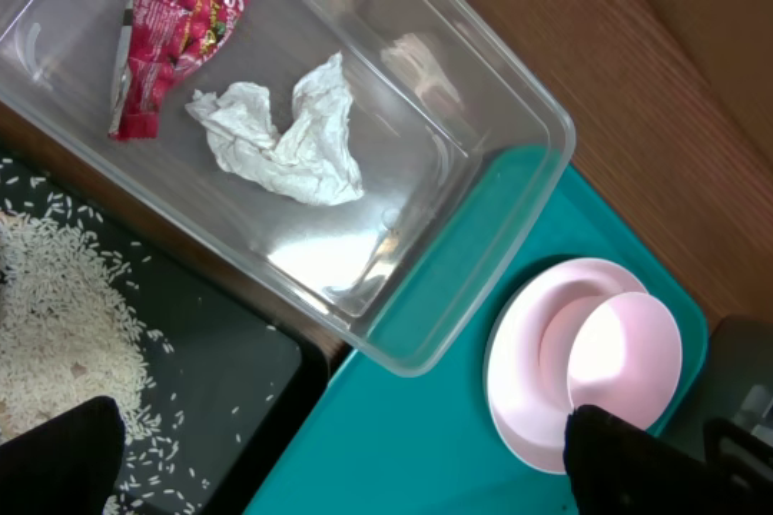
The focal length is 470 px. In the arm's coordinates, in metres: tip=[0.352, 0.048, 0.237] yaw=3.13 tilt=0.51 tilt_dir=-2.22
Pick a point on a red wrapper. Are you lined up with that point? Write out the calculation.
Red wrapper: at (178, 30)
Spot straight below the gripper: (236, 287)
Error right in the picture ≈ -0.037 m
Error up in the picture ≈ 0.160 m
Picture right, in the arm's axes = (cos(yaw), sin(yaw)) = (cos(3.13), sin(3.13)) = (-1.000, 0.012)
Picture up, in the arm's axes = (-sin(yaw), cos(yaw)) = (-0.012, -1.000)
Move = error right * picture right + error up * picture up = -0.037 * (-1.000, 0.012) + 0.160 * (-0.012, -1.000) = (0.035, -0.160) m
New position = tip + move = (0.352, 0.048) + (0.035, -0.160) = (0.387, -0.112) m
Length of the move = sqrt(0.035^2 + (-0.160)^2) = 0.164 m
Lined up (within 0.02 m)? 0.164 >= 0.02, so no
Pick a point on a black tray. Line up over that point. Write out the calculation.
Black tray: at (238, 364)
Spot straight below the gripper: (236, 287)
Error right in the picture ≈ 0.002 m
Error up in the picture ≈ -0.054 m
Picture right, in the arm's axes = (cos(yaw), sin(yaw)) = (cos(3.13), sin(3.13)) = (-1.000, 0.012)
Picture up, in the arm's axes = (-sin(yaw), cos(yaw)) = (-0.012, -1.000)
Move = error right * picture right + error up * picture up = 0.002 * (-1.000, 0.012) + (-0.054) * (-0.012, -1.000) = (-0.001, 0.054) m
New position = tip + move = (0.352, 0.048) + (-0.001, 0.054) = (0.351, 0.102) m
Length of the move = sqrt((-0.001)^2 + 0.054^2) = 0.054 m
Lined up before moving (within 0.02 m)? 0.054 >= 0.02, so no
